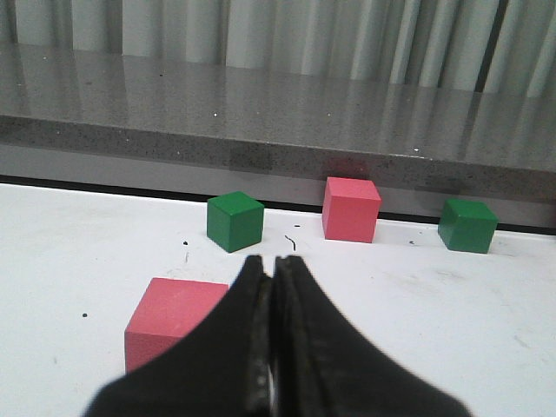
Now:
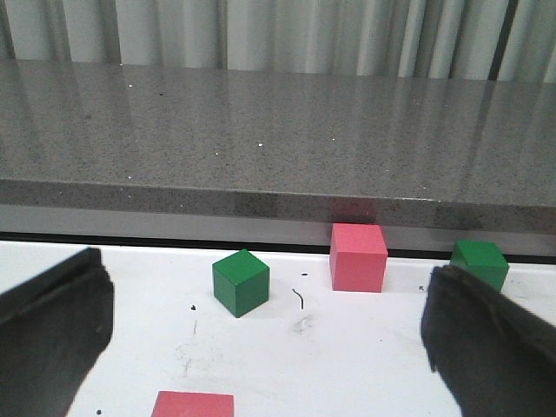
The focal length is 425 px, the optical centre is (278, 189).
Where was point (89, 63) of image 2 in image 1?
[90, 51]
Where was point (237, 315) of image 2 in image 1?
[230, 251]
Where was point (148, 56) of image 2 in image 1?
[149, 51]
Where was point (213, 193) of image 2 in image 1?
[211, 140]
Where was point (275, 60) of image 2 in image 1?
[273, 61]
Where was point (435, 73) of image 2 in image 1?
[425, 83]
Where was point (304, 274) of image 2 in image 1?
[297, 225]
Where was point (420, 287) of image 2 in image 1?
[411, 242]
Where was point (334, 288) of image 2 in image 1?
[326, 237]
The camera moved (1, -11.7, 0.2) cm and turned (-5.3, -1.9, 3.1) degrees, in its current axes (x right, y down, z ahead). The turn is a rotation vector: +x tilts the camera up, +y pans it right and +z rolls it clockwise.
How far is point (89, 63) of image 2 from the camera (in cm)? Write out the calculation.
In image 1: (90, 51)
Lens distortion: small
Corrected for the turn = (90, 51) rotated by (5.3, 1.9, -3.1) degrees = (92, 19)
Disparity in y = 19 - 63 = -44 px
Pixels from centre = 19 - 189 = -170 px
Depth = (focal length * move down - pixels from centre * move ahead) / disparity = (425 * (-11.7) - (-170) * 0.2) / (-44) = (-4972.5 - (-34)) / (-44) = -4938.5 / (-44) = 112.2 cm
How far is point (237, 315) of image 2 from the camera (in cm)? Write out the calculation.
In image 1: (230, 251)
Lens distortion: small
Corrected for the turn = (230, 251) rotated by (5.3, 1.9, -3.1) degrees = (247, 213)
Disparity in y = 213 - 315 = -102 px
Pixels from centre = 213 - 189 = 24 px
Depth = (focal length * move down - pixels from centre * move ahead) / disparity = (425 * (-11.7) - 24 * 0.2) / (-102) = (-4972.5 - 4.8) / (-102) = -4977.3 / (-102) = 48.8 cm
